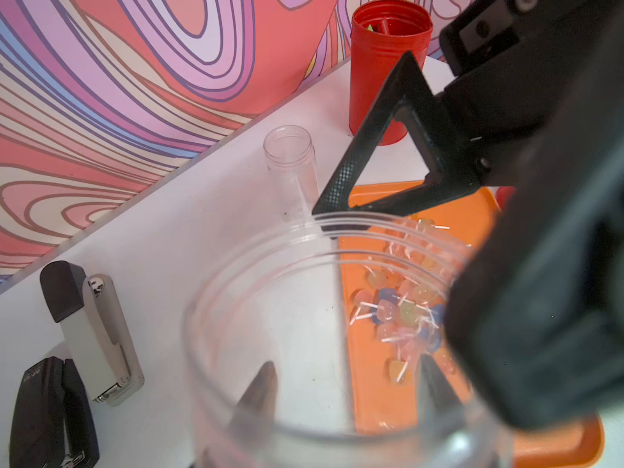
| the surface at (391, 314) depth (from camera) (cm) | 28.1 |
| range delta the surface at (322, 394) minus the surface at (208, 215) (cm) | -13.2 |
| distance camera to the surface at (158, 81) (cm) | 39.1 |
